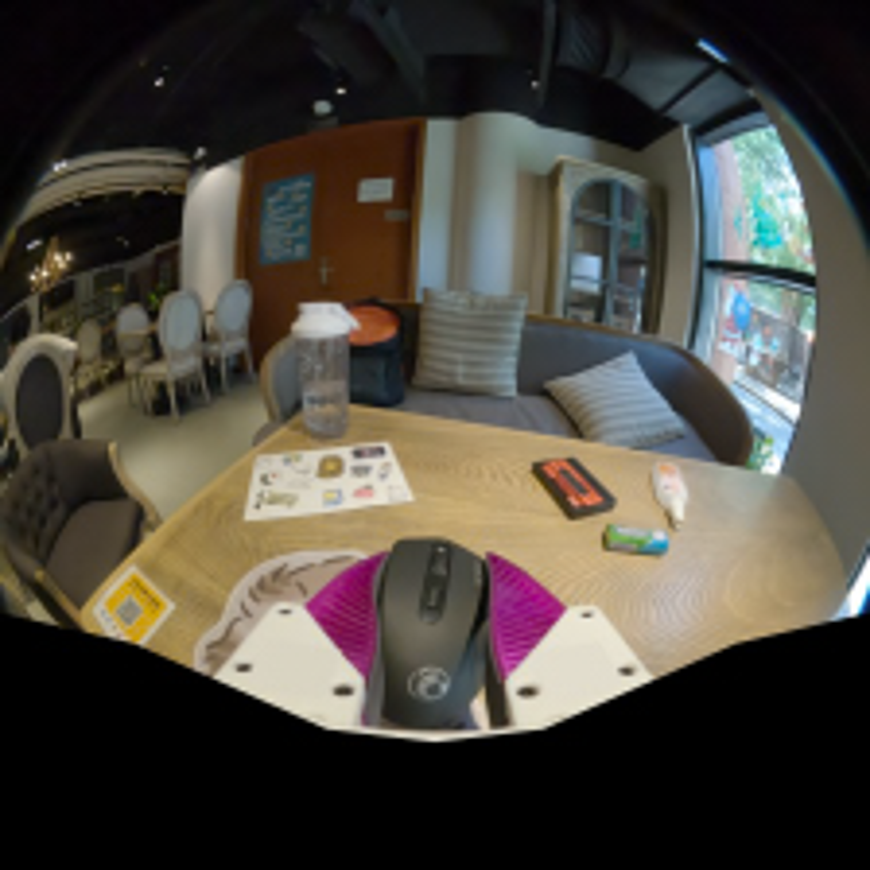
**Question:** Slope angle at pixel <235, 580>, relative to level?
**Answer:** around 0 deg

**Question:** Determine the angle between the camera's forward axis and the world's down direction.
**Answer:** around 62 deg

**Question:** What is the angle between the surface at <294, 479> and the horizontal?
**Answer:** around 1 deg

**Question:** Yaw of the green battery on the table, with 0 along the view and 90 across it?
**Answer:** around 77 deg

